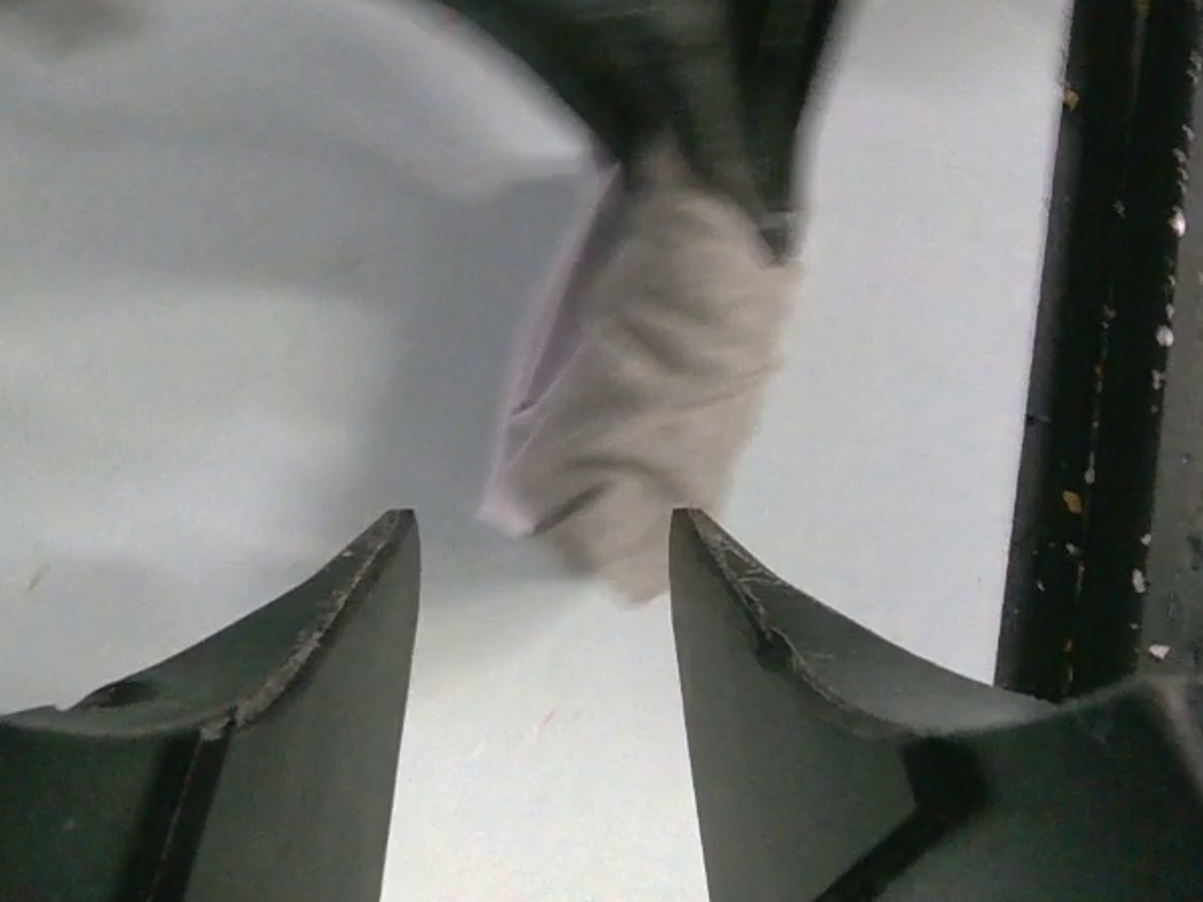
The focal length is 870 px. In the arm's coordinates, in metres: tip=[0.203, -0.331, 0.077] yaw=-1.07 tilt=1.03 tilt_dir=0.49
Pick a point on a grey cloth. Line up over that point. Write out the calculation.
Grey cloth: at (651, 336)
Going straight down, the gripper lands at: (545, 538)
Gap right in the picture ≈ 0.022 m
Gap up in the picture ≈ 0.039 m
Picture right, in the arm's axes = (cos(yaw), sin(yaw)) = (cos(-1.07), sin(-1.07)) = (0.480, -0.877)
Picture up, in the arm's axes = (-sin(yaw), cos(yaw)) = (0.877, 0.480)
Move = gap right × picture right + gap up × picture up = 0.022 × (0.480, -0.877) + 0.039 × (0.877, 0.480) = (0.045, -0.001) m
Target = tip + move = (0.203, -0.331) + (0.045, -0.001) = (0.248, -0.332) m
Length of the move = √(0.045² + (-0.001)²) = 0.045 m
Lined up before the move (within 0.02 m)? 0.045 ≥ 0.02, so no
